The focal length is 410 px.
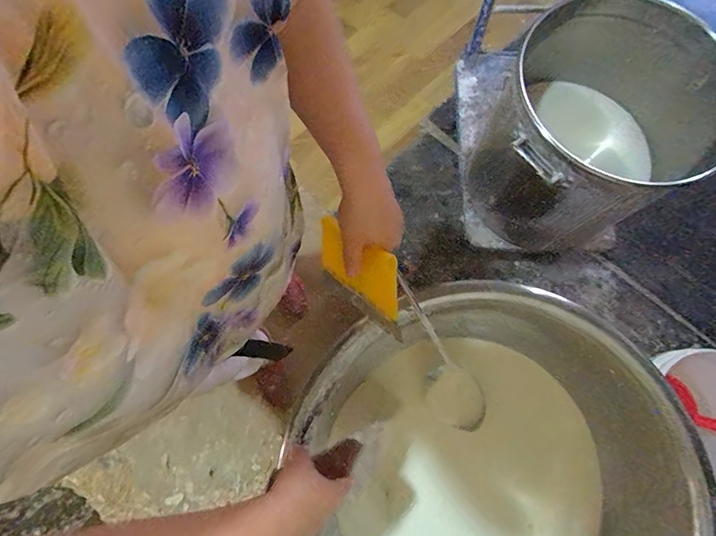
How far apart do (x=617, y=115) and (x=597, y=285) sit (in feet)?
1.657

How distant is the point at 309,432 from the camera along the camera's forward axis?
558mm

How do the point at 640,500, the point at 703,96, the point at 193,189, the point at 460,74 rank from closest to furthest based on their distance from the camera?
the point at 193,189, the point at 640,500, the point at 703,96, the point at 460,74

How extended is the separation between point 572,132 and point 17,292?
122.1cm

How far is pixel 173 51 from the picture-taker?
0.635 ft

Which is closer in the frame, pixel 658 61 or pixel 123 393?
pixel 123 393

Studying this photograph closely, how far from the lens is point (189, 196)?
8.95 inches

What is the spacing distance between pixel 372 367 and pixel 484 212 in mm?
664

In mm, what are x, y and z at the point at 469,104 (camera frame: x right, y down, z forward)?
(354, -522, 1310)

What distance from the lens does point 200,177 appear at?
0.750 ft

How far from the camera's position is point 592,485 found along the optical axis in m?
0.632

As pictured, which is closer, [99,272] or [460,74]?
[99,272]

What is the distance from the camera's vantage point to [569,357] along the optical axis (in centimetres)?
64.4

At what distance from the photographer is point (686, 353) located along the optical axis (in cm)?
91.6

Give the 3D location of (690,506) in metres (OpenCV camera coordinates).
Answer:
(0.429, 0.308, 0.530)

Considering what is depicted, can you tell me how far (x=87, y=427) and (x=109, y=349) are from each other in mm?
60

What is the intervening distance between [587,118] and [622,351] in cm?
73.2

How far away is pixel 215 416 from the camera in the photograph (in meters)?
1.275

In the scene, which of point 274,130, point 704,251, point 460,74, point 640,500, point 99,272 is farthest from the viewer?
point 460,74

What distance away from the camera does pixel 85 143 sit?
17.7 centimetres

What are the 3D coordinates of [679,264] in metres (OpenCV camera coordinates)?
(0.917, -0.009, 1.175)

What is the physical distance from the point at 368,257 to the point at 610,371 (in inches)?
16.58

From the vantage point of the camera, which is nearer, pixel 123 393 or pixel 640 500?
pixel 123 393
